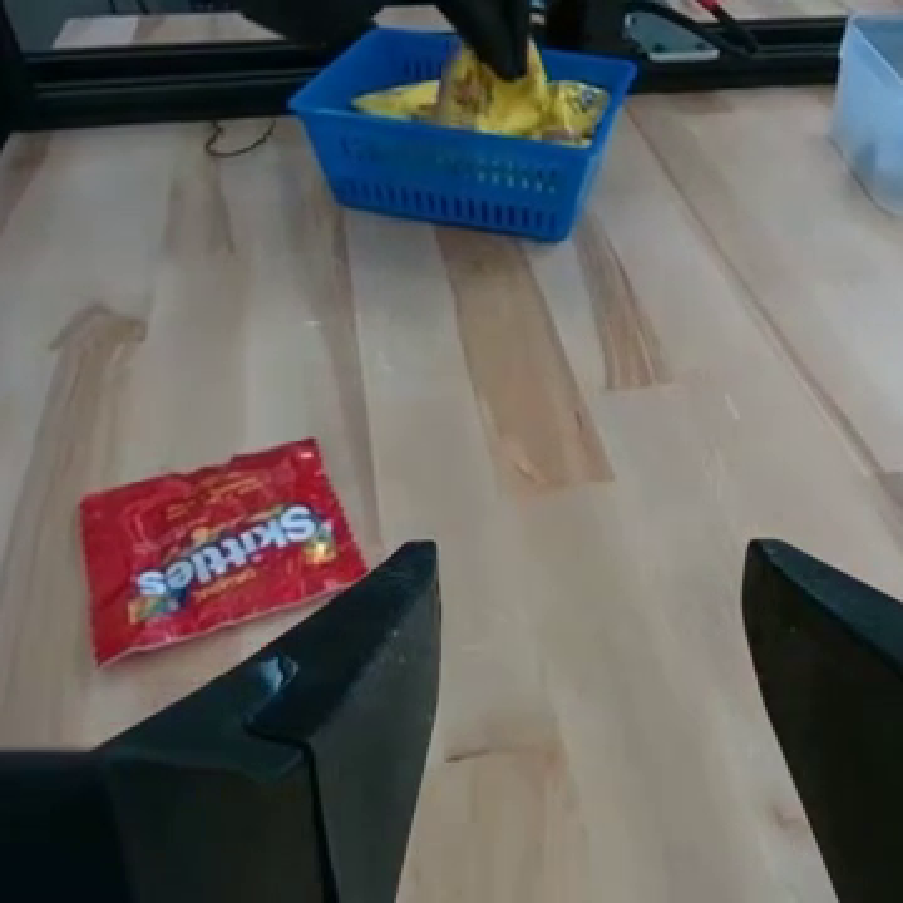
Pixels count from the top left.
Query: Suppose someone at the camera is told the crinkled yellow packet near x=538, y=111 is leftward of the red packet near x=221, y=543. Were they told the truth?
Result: no
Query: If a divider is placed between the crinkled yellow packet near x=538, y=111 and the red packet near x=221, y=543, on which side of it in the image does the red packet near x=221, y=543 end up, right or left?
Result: left
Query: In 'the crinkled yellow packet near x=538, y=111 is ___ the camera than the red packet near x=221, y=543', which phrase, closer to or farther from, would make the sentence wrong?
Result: closer to
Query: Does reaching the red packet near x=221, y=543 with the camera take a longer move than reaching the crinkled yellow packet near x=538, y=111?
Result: no
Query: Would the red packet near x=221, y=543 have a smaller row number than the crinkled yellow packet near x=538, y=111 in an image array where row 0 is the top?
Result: no
